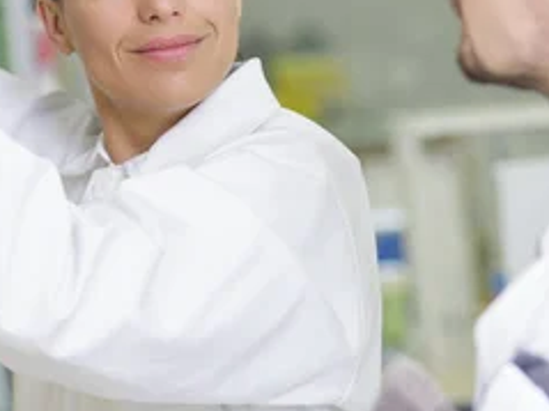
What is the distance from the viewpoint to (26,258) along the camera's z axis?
3.82ft

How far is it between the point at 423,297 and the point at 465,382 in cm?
30

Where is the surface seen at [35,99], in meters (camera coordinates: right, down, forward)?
(-0.23, -0.10, 1.61)

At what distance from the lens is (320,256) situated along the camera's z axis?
1376 mm

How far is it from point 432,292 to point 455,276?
0.07 m

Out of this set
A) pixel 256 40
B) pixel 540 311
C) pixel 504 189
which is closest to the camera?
pixel 540 311

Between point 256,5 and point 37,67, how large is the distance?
12.7ft

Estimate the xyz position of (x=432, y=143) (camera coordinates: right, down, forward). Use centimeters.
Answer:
(39, -15, 419)

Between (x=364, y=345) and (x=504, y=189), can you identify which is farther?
(x=504, y=189)

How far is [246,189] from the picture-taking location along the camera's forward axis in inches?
52.1

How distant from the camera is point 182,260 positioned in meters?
1.23

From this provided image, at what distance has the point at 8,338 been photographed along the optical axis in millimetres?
1163

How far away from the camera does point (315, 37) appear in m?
7.32

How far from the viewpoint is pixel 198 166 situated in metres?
1.35

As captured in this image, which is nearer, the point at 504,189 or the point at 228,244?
the point at 228,244

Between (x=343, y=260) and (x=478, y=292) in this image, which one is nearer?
(x=343, y=260)

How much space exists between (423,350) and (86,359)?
9.72ft

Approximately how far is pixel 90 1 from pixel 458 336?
2.73 metres

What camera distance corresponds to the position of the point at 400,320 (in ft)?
14.3

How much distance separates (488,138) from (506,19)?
3238 mm

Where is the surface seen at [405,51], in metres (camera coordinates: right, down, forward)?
(0.57, -0.67, 7.32)

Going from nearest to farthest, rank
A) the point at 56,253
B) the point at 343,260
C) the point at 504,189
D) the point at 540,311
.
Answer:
the point at 540,311
the point at 56,253
the point at 343,260
the point at 504,189

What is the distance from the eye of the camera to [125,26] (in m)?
1.39
